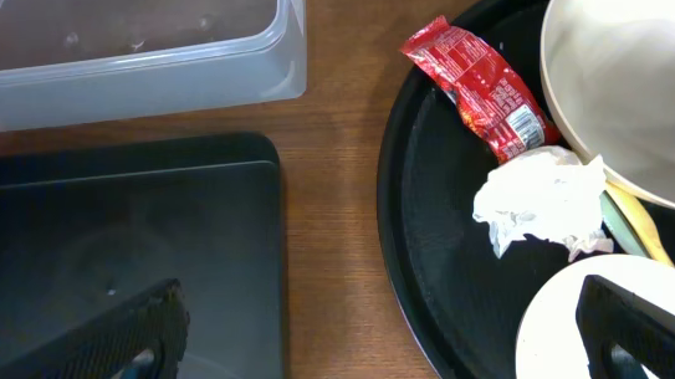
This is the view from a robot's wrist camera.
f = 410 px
Would a 2 cm slot accommodate the red sachet wrapper widthwise? Return a boolean. false
Can you estimate how long the red sachet wrapper is in centimetres? Number only. 11.3
How distant is the red sachet wrapper at (x=468, y=68) from the white tissue at (x=537, y=198) in centimetres? Number only. 9.7
